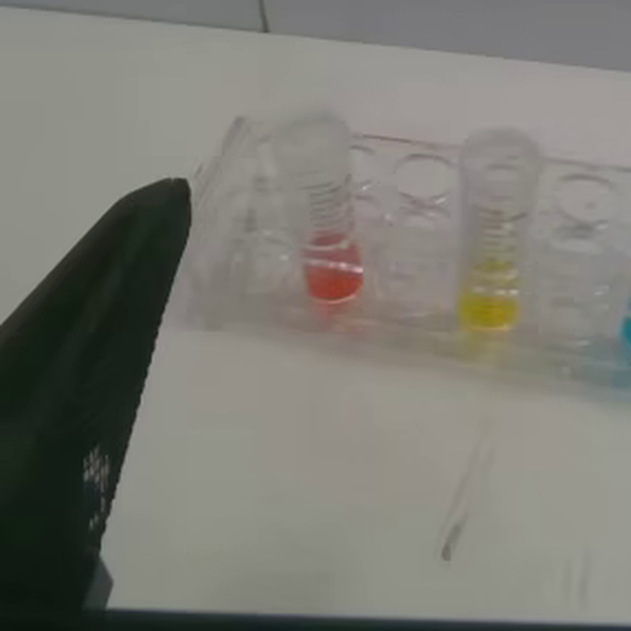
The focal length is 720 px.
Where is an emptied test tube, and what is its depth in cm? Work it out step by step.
Pixel: (306, 205)
Edge pixels: (285, 211), (353, 205)
Apparent span = sqrt((353 - 285)^2 + (211 - 205)^2) = 68 px
True span ≈ 3.3 cm
Distance from the camera = focal length * true span / apparent span = 720 * 3.3 / 68 = 34.9 cm
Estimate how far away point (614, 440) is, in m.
0.314
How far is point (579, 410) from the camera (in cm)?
32.4
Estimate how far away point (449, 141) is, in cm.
44.7
